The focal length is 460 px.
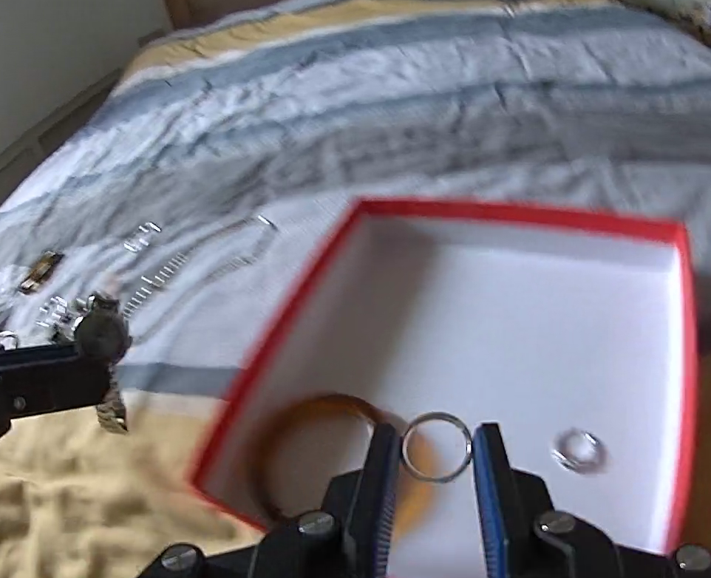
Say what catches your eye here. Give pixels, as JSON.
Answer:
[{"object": "brown bangle", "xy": [295, 449]}, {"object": "silver ring", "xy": [435, 446]}, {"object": "small ring", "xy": [581, 449]}]

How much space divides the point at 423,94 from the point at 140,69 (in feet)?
4.327

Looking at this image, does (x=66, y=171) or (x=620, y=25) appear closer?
(x=620, y=25)

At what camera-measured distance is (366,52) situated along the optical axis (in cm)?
83.6

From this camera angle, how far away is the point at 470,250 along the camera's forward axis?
11.17 inches

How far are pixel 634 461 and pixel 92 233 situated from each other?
1.984 ft

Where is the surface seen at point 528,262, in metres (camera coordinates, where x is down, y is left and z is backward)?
(-0.017, -0.105, -0.262)

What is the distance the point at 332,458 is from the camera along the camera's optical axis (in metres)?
0.214

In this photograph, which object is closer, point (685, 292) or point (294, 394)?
point (685, 292)

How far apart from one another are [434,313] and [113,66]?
2418 millimetres

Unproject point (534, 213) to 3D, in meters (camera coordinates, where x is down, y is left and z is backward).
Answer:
(-0.045, -0.101, -0.243)

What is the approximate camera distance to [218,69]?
3.760 ft

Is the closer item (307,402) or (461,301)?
(307,402)

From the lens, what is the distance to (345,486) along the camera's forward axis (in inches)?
3.69

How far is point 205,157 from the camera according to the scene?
1.926ft

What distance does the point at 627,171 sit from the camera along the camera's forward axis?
0.313 m

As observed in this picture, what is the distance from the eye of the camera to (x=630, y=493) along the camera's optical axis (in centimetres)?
15.3

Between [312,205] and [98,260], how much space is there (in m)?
0.260
